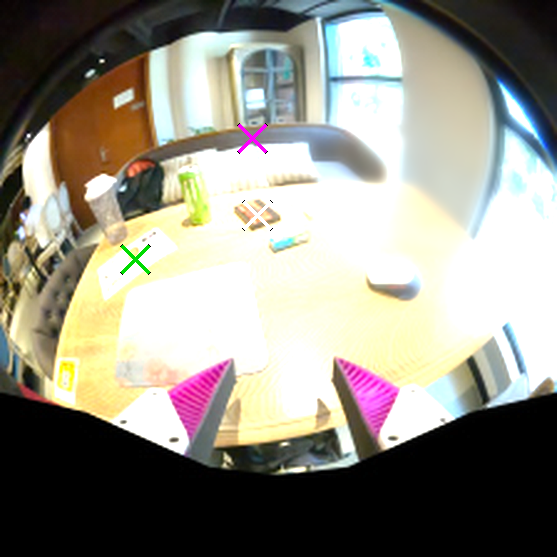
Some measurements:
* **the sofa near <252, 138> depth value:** 127.1 cm.
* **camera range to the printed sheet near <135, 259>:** 44.6 cm.
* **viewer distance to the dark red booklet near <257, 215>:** 50.6 cm.
